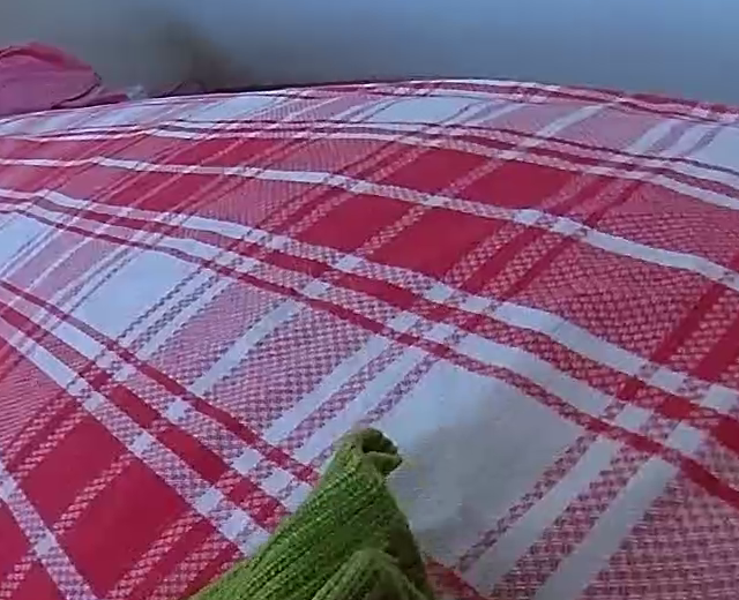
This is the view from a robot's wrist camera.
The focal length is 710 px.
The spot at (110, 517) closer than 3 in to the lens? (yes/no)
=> No.
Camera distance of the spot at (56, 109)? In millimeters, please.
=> Approximately 1346 mm.
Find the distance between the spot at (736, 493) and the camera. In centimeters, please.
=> Approximately 13.2 cm.
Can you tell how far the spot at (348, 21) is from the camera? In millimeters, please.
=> Approximately 1395 mm.
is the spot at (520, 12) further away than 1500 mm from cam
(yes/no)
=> No.
